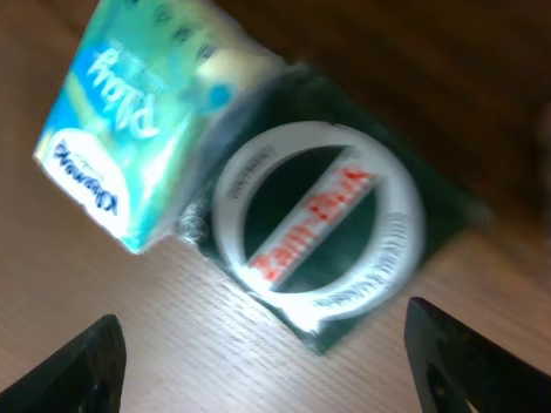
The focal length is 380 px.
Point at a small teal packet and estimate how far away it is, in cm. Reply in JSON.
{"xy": [169, 68], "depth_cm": 9.6}
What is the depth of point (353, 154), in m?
0.10
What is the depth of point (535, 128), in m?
0.10
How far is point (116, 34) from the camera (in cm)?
9.9
